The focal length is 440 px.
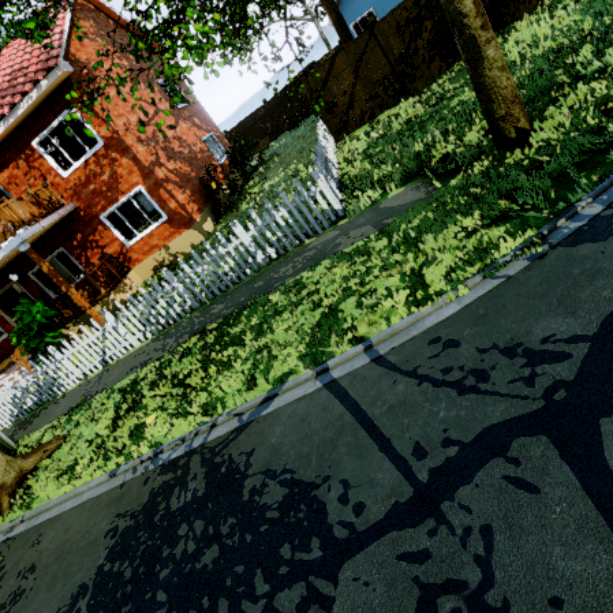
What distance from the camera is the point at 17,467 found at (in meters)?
8.29

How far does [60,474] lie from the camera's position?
7668 mm

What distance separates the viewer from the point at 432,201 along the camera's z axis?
686cm

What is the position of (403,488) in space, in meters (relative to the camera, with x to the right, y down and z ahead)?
(0.74, 1.40, 3.53)

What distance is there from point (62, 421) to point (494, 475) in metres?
9.44

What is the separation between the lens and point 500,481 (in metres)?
3.12

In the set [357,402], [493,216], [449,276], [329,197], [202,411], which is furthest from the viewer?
[329,197]

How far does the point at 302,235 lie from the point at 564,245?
529 cm

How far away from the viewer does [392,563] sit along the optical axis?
3.14 m

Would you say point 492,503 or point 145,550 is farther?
point 145,550

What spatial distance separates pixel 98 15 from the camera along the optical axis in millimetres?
16238

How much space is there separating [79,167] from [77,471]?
33.9ft

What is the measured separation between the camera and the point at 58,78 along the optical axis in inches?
470

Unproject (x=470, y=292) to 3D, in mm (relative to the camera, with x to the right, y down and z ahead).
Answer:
(1789, -168, 4878)

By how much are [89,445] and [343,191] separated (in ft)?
24.1

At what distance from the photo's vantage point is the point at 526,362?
3.73 m

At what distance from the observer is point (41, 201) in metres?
13.4

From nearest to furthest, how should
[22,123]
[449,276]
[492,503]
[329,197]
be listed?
[492,503] < [449,276] < [329,197] < [22,123]

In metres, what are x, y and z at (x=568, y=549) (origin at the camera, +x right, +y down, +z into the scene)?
(1.46, 1.35, 2.61)

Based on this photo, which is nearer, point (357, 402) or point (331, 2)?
point (357, 402)

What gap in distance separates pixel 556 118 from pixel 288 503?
20.7 feet

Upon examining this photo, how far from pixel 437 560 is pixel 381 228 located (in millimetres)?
5368

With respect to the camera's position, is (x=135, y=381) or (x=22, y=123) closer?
(x=135, y=381)
